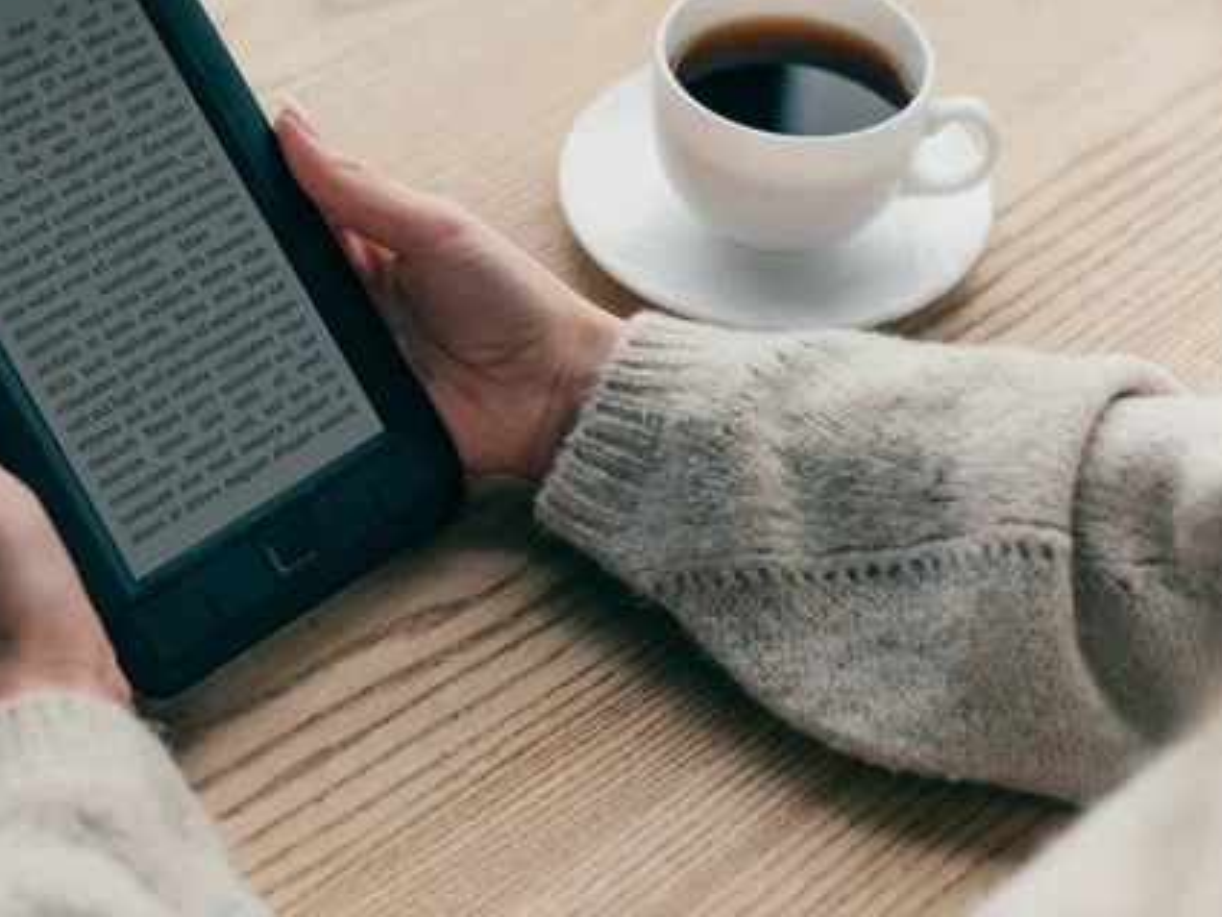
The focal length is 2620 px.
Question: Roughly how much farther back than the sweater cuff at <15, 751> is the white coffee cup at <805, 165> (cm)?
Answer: 12.9

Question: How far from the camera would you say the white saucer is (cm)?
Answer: 85.8

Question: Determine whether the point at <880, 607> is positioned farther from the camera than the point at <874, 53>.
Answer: no

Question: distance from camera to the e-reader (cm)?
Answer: 76.2

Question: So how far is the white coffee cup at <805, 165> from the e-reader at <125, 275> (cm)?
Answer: 21.6

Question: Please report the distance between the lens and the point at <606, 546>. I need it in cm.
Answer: 77.1

